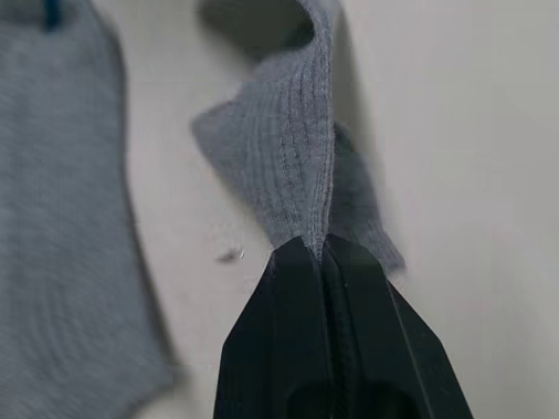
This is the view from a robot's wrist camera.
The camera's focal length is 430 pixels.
* **the surface at 115,55 camera depth:** 175 mm
* **the surface at 190,398 camera depth:** 128 mm
* **the surface at 236,362 z-depth:** 63 mm
* **line length the surface at 262,163 to the surface at 318,234:** 34 mm
* **depth at the surface at 318,234:** 90 mm
* **the surface at 262,163 depth (from camera):** 116 mm
* **range to the surface at 167,95:** 169 mm
